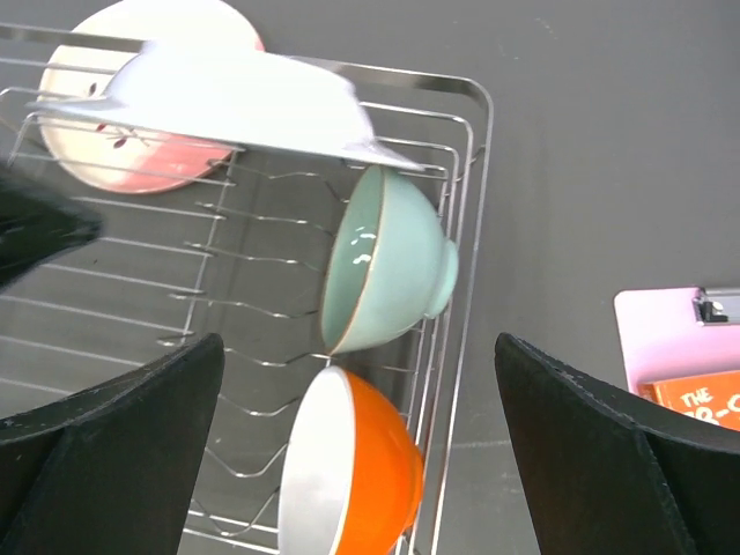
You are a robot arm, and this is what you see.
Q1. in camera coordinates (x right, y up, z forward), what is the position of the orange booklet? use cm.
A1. (22.8, -7.9, 30.2)

